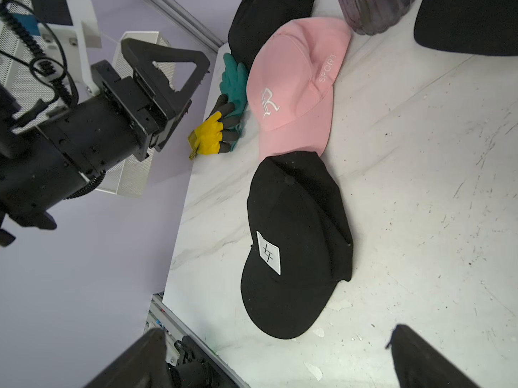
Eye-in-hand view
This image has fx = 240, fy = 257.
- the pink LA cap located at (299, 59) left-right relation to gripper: right
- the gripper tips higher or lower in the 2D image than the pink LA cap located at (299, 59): lower
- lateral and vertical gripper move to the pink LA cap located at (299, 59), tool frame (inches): 1.4 to the right; 4.3 up
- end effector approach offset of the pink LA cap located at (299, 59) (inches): 14.8
